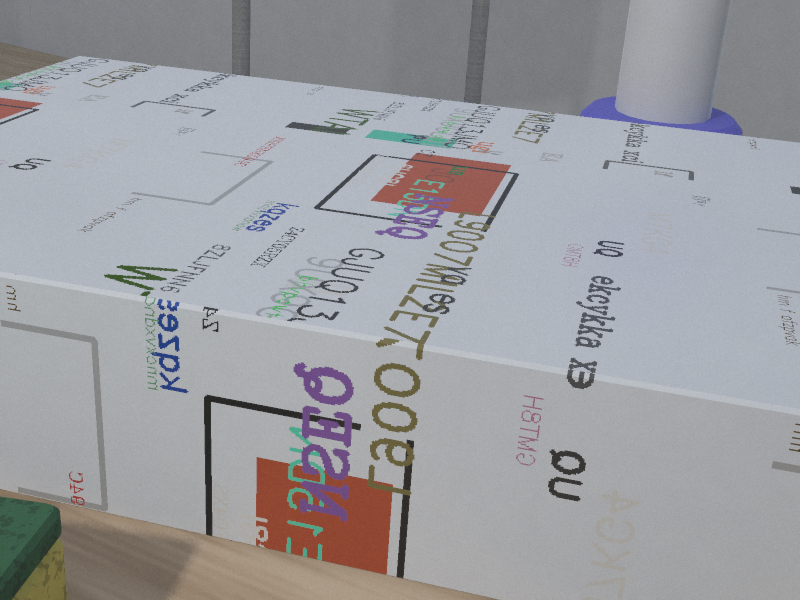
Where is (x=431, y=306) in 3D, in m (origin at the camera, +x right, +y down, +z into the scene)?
(0.006, 0.001, 0.202)

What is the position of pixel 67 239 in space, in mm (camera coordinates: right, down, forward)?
(-71, -13, 222)

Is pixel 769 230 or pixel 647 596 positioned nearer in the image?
pixel 647 596

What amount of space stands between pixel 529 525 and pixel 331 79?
3.29 meters

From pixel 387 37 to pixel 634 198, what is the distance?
3043 millimetres

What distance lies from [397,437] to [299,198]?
8.4 centimetres

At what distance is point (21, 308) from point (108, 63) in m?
0.20

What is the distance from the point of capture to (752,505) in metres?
0.18

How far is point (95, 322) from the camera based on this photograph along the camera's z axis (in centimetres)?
20.2

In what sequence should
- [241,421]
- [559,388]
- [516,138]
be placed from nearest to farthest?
[559,388]
[241,421]
[516,138]

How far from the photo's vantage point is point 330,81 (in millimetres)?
3386

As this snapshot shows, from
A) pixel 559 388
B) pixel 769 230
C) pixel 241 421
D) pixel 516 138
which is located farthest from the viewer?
pixel 516 138

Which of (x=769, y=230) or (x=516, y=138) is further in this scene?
(x=516, y=138)

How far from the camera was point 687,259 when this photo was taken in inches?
9.22

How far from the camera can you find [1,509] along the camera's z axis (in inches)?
7.08

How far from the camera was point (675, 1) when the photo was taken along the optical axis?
1.344 feet

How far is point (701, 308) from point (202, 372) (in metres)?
0.10

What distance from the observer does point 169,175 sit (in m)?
0.27

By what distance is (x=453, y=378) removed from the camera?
18.7cm

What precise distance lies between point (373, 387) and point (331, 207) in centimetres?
7.2

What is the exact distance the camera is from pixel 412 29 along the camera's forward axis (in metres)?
3.15

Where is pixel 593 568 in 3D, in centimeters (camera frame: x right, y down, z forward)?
(3.6, 5.0, 19.4)

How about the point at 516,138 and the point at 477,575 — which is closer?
the point at 477,575
